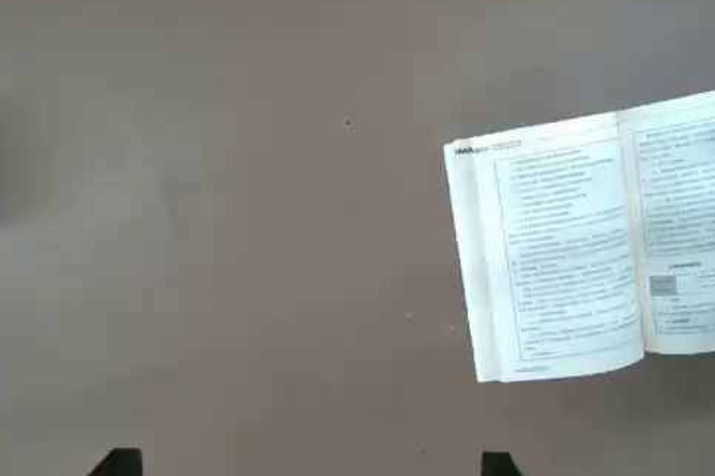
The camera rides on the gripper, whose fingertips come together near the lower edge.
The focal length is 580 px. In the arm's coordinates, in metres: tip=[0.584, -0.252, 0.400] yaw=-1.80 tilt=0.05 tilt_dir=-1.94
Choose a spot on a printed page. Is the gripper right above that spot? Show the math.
Printed page: at (539, 191)
Spot straight below the gripper: (322, 269)
Gap right in the picture ~ 0.194 m
Gap up in the picture ~ 0.073 m
Picture right, in the arm's axes = (cos(yaw), sin(yaw)) = (cos(-1.80), sin(-1.80)) = (-0.227, -0.974)
Picture up, in the arm's axes = (-sin(yaw), cos(yaw)) = (0.974, -0.227)
Move = gap right * picture right + gap up * picture up = 0.194 * (-0.227, -0.974) + 0.073 * (0.974, -0.227) = (0.027, -0.206) m
Target = tip + move = (0.584, -0.252) + (0.027, -0.206) = (0.611, -0.458) m
Distance to move = sqrt(0.027**2 + (-0.206)**2) = 0.208 m
Lined up (within 0.02 m)? 0.208 >= 0.02, so no
